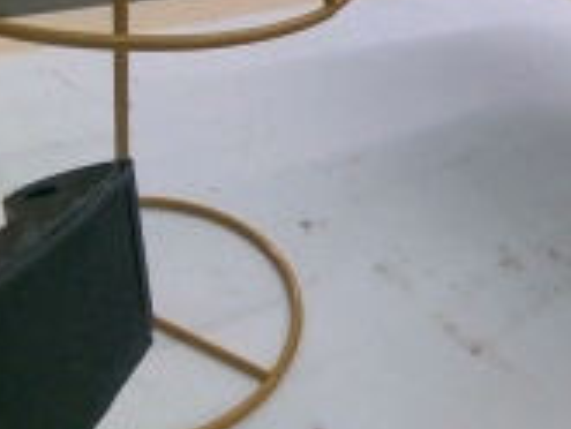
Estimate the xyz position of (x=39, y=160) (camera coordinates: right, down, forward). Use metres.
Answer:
(-0.134, -0.032, 0.454)

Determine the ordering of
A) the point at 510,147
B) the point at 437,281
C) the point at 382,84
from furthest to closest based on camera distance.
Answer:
the point at 382,84
the point at 510,147
the point at 437,281

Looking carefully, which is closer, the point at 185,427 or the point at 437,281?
the point at 185,427

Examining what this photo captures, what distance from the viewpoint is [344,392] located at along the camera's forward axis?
1.118ft

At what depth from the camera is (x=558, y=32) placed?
699mm

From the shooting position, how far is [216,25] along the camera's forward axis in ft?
2.049

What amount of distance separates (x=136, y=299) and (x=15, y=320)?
21 mm

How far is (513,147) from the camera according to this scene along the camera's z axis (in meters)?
0.520

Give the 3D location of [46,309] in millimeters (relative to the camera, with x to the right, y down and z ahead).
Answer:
(-20, 8, 72)

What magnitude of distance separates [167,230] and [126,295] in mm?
333

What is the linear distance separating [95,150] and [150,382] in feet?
0.577

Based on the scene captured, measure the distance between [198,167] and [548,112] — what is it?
28.2cm

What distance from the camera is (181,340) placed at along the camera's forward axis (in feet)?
1.174

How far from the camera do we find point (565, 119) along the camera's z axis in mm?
560

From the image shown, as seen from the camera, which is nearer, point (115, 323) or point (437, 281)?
point (115, 323)

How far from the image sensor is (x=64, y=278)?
0.074 m

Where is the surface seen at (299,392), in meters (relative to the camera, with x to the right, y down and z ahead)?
(0.008, 0.077, 0.339)

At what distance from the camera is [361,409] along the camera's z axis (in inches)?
13.18

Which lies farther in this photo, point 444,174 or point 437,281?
point 444,174

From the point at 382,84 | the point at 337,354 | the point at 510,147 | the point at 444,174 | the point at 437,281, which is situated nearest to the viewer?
the point at 337,354

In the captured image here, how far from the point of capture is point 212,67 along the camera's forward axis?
563mm

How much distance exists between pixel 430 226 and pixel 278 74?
19.1 cm

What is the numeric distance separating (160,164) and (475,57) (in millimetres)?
310
